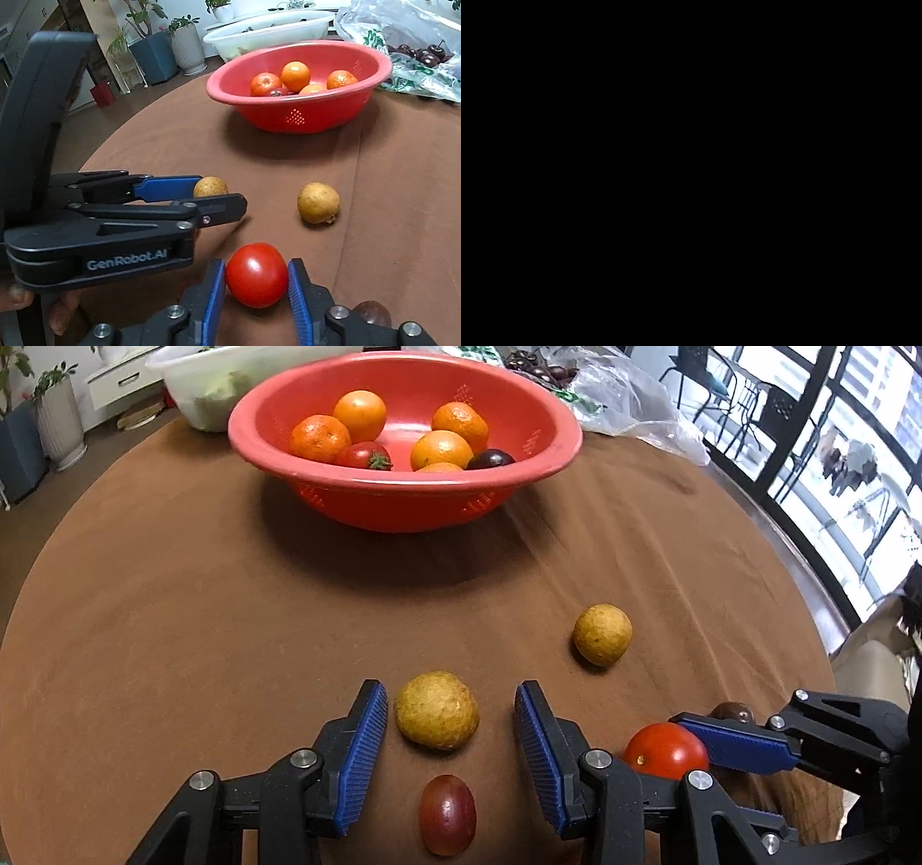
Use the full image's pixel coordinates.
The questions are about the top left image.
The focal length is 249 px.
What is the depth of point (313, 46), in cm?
27.6
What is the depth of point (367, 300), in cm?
11.9
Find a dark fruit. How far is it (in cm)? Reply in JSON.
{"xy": [372, 312], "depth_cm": 9.5}
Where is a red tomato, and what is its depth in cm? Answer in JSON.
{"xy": [257, 274], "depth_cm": 10.8}
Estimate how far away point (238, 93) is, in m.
0.27
